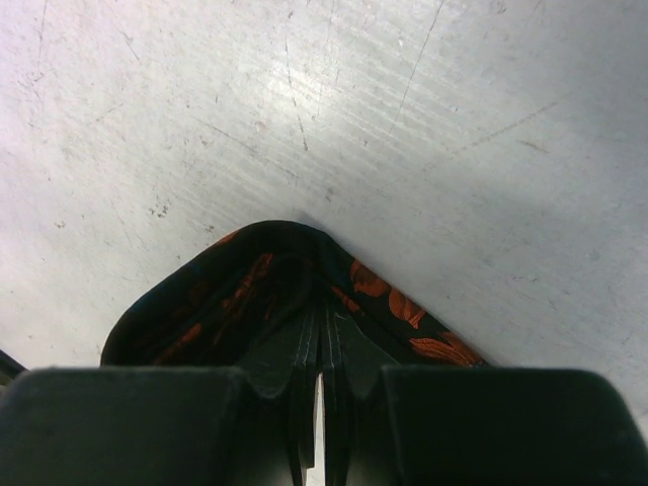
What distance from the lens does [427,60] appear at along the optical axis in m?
0.10

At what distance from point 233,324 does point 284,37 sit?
92 millimetres

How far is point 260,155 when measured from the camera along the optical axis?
0.13 meters

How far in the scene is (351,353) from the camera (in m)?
0.09

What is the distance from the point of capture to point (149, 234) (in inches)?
7.06

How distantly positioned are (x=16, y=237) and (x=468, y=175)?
0.840 ft

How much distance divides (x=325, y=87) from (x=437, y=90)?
0.03 m

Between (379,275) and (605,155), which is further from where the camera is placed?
(379,275)

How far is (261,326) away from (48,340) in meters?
0.24

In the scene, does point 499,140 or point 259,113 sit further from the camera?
point 259,113

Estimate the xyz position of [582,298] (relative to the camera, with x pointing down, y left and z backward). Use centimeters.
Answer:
(1.6, -7.4, -11.1)

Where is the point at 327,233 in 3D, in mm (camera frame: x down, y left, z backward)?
(-3, -2, -138)

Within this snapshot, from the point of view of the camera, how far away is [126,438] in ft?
0.09

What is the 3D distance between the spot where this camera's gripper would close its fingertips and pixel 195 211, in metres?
0.06

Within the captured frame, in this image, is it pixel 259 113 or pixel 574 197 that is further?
pixel 259 113

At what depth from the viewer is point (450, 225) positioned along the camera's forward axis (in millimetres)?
118

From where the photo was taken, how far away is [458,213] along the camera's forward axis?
115 mm

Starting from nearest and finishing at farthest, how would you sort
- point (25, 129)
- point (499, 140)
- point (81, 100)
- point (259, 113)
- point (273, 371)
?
point (273, 371) < point (499, 140) < point (259, 113) < point (81, 100) < point (25, 129)

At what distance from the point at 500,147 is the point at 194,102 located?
0.10m

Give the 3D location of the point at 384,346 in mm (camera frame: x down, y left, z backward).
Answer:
(36, -22, -138)

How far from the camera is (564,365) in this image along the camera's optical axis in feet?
0.41

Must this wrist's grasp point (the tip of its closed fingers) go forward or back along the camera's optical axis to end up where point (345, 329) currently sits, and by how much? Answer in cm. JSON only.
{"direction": "back", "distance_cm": 4.0}

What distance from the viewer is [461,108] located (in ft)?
0.33

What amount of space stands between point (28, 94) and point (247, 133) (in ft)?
0.36

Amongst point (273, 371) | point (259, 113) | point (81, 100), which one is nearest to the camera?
point (273, 371)

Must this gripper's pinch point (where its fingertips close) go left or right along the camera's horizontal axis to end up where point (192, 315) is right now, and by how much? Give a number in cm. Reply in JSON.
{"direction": "left", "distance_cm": 4.0}

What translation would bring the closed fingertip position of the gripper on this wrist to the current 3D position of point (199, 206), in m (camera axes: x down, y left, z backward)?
(-0.033, 0.045, -0.008)
